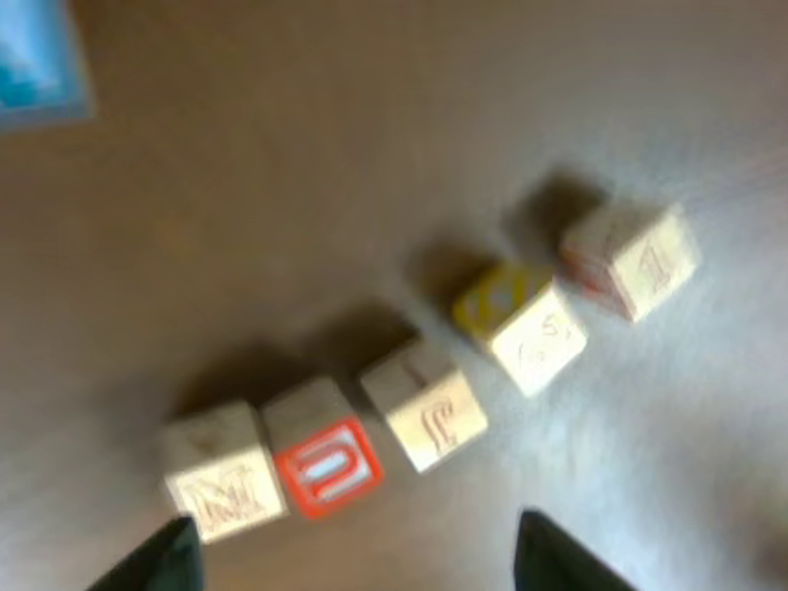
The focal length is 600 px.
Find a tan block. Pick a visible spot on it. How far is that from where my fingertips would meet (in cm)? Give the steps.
Where the fingertips would meet: at (355, 544), depth ≈ 9.5 cm
Tan block: at (628, 249), depth ≈ 20.1 cm
Ahead = object depth − fingertip depth = 20.1 − 9.5 = 10.6 cm
Right of the fingertips ≈ 9.1 cm
Down from the fingertips ≈ -6.2 cm
Distance = √(ahead² + right² + down²) = √(10.6² + 9.1² + (-6.2)²) = 15.3 cm
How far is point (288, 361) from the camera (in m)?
0.209
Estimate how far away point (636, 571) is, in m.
0.322
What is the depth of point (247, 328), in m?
0.200
